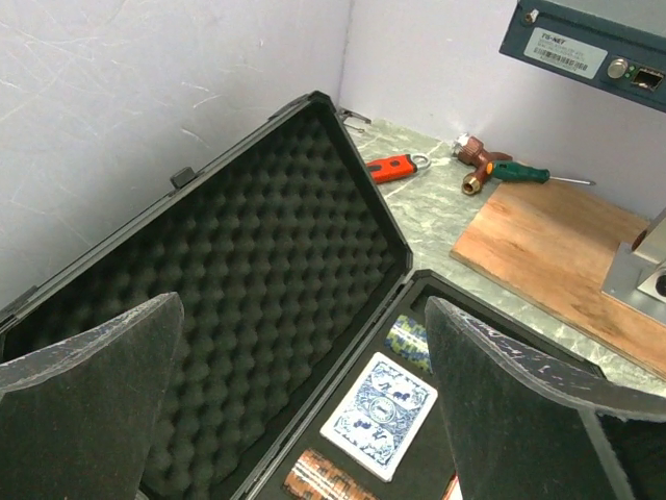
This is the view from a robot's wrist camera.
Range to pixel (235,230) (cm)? ~37.9 cm
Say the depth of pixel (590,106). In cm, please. ~59.2 cm
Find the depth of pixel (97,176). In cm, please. ~34.3 cm
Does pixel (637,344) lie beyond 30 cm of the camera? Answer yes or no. yes
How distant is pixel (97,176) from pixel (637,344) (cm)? ~56.9 cm
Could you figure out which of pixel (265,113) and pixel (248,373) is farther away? pixel (265,113)
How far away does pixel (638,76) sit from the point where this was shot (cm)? ~29.7 cm
